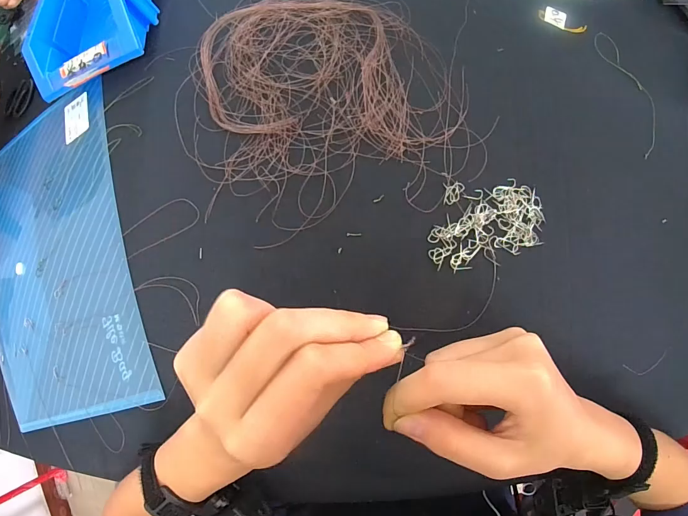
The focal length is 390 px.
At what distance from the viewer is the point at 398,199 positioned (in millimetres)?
263

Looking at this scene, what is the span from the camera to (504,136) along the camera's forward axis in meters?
0.26

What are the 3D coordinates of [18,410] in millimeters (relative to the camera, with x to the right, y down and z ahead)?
(-346, 152, 273)

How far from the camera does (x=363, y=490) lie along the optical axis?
0.825ft

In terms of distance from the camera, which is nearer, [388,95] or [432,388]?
[432,388]

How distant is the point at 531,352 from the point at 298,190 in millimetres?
183

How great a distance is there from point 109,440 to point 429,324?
0.951ft

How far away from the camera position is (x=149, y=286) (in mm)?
273

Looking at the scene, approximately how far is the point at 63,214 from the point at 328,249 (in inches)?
9.88

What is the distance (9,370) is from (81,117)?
26.9cm

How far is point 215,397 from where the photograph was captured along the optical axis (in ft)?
0.43

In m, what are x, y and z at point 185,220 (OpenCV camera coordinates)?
(-0.120, -0.030, 0.275)

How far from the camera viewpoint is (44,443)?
269 millimetres

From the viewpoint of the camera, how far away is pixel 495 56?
0.868 feet

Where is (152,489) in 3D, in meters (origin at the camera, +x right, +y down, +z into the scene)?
(-0.125, 0.149, 0.195)

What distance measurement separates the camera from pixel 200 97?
0.921 feet

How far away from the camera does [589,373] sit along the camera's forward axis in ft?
0.81

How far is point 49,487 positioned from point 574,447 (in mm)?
1581

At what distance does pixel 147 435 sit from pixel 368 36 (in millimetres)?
375
